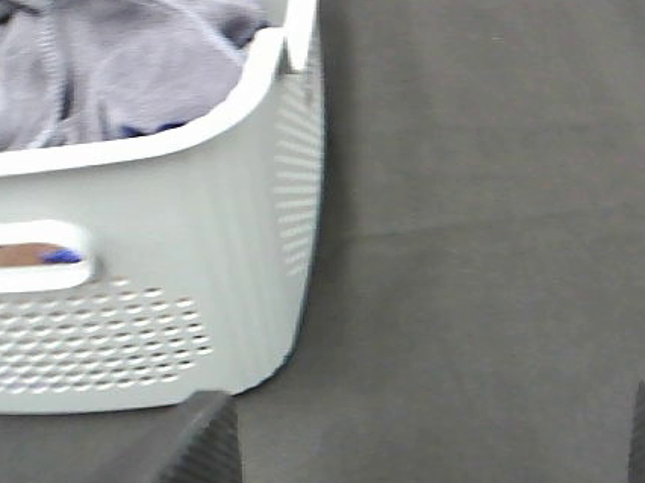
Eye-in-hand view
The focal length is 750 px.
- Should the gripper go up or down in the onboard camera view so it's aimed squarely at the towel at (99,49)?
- Up
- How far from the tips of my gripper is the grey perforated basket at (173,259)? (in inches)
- 8.0 inches
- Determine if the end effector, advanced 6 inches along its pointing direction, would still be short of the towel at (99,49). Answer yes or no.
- Yes
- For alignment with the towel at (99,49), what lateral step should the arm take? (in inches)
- 7.3 inches to the left
